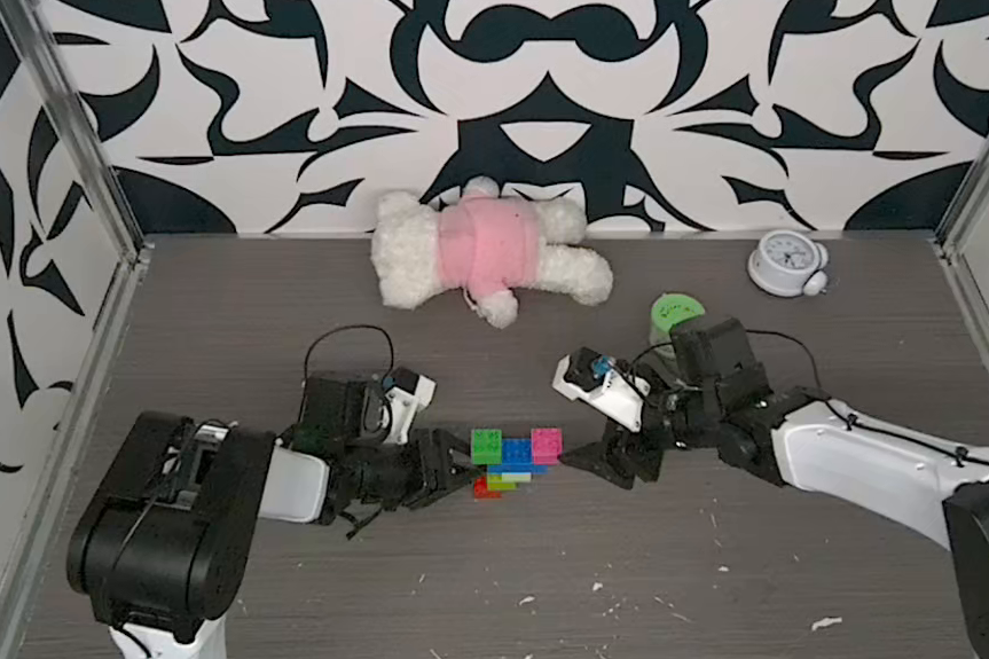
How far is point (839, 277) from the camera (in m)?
1.162
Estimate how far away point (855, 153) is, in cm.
118.2
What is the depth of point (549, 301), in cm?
114.2
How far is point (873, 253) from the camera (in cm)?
122.1
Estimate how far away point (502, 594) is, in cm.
90.7
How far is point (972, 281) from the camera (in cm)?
124.7
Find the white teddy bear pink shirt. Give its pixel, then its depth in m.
(487, 243), 1.095 m
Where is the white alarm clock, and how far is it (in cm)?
(786, 261), 116.0 cm
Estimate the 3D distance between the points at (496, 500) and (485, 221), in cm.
35.5
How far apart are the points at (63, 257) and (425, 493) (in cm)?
57.8
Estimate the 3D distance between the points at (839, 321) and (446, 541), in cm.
60.1
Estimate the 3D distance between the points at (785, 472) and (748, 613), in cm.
28.2
